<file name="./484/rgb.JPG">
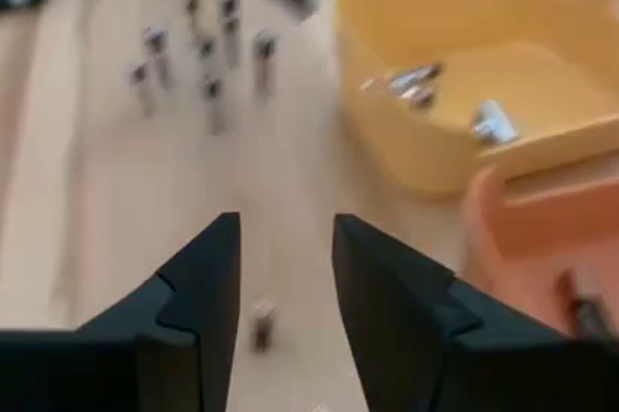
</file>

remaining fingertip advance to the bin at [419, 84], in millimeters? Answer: 250 mm
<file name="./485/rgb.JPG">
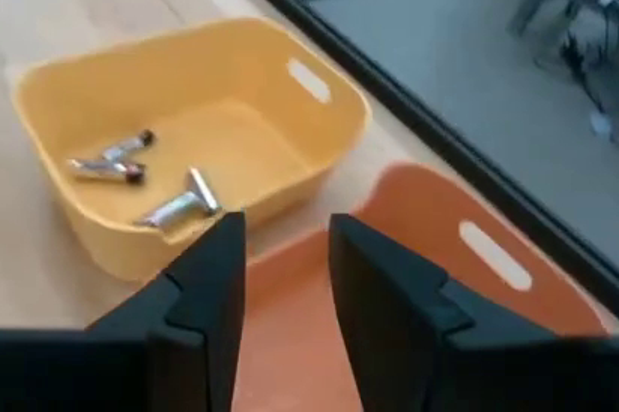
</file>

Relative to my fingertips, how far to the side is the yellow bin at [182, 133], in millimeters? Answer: left 59 mm
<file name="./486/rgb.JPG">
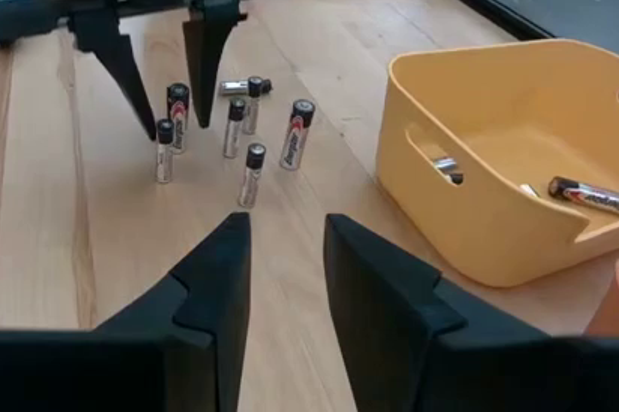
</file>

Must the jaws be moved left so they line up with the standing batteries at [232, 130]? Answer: yes
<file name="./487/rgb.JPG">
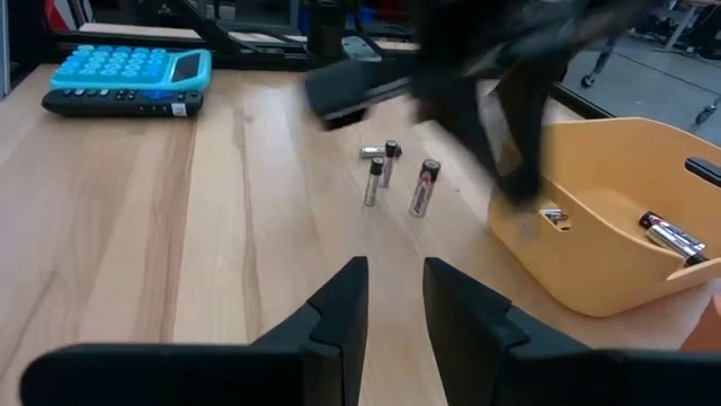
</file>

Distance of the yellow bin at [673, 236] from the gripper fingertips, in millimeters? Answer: 323 mm
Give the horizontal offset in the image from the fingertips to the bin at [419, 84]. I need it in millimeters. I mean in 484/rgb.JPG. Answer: right 118 mm
